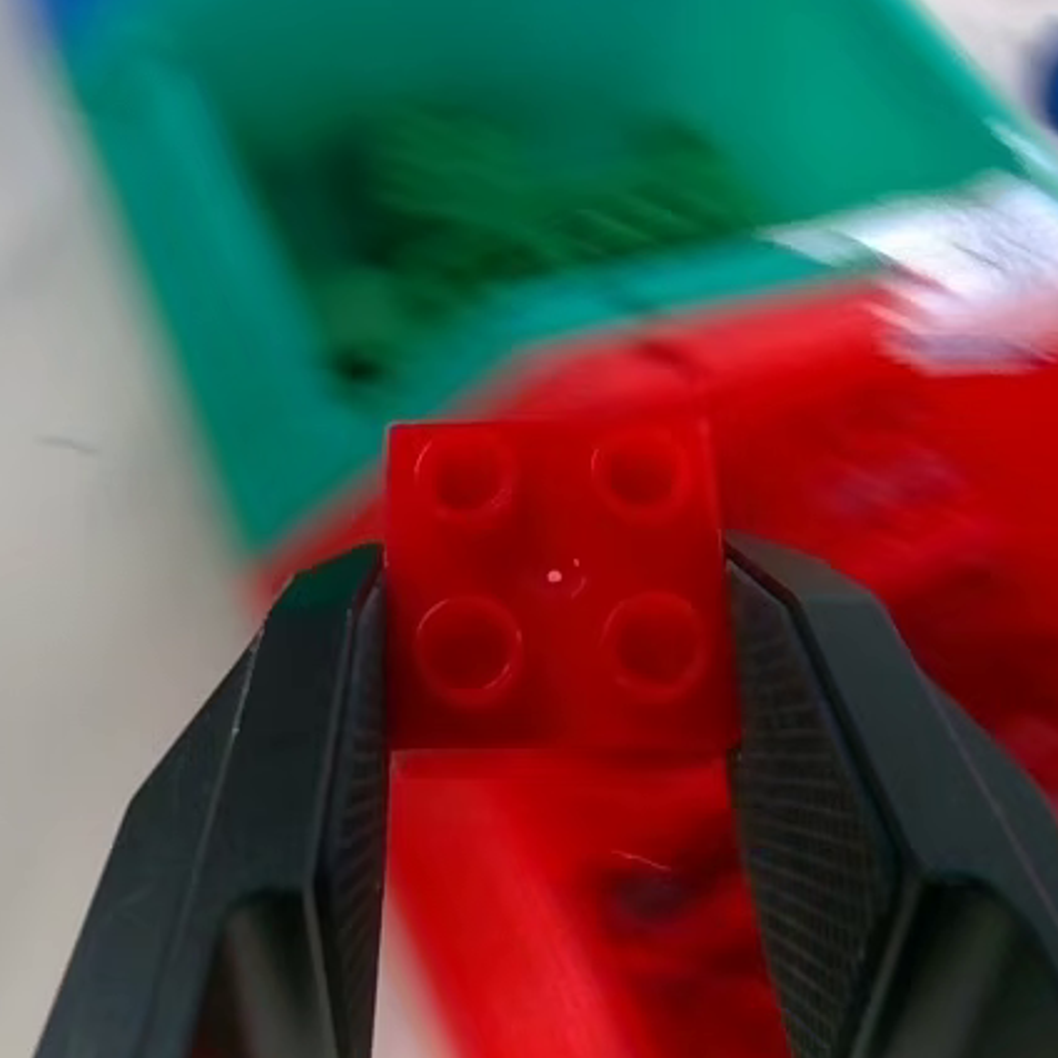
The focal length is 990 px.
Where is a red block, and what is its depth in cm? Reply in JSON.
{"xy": [552, 550], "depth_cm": 8.9}
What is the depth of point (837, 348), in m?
0.153
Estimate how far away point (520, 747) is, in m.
0.083
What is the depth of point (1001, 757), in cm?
6.3
